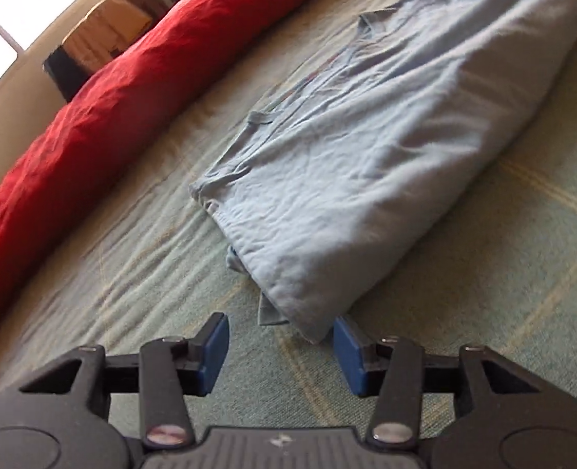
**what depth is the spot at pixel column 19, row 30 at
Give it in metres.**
around 1.661 metres

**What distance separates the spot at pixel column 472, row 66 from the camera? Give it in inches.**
around 7.6 inches

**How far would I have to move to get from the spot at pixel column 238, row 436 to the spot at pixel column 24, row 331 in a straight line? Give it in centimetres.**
around 61.3 centimetres

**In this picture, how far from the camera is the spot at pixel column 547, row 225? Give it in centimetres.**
around 14.7 centimetres

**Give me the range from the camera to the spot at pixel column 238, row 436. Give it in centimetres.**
around 5.8 centimetres

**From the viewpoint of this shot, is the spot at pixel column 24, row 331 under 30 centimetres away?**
nope

